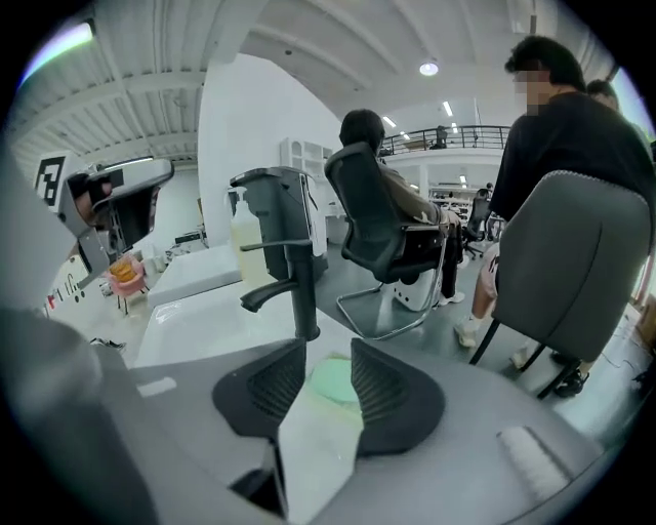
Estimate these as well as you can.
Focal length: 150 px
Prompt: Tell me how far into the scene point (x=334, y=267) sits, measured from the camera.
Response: ~1838 millimetres

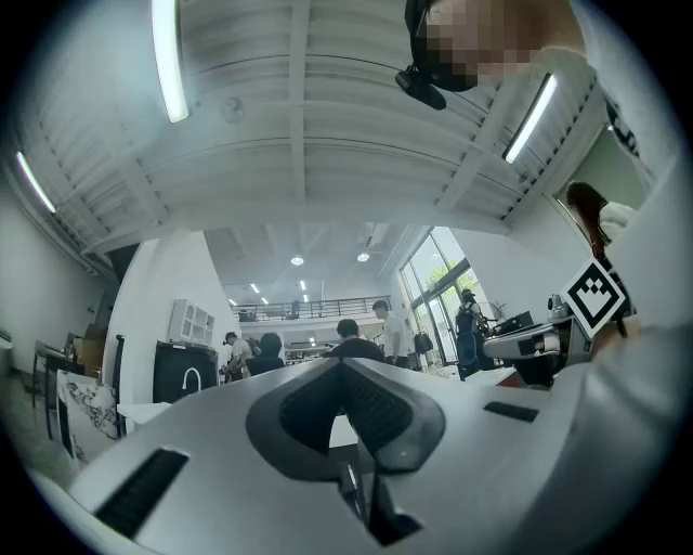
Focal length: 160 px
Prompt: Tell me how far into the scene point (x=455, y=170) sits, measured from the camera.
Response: ~1545 millimetres

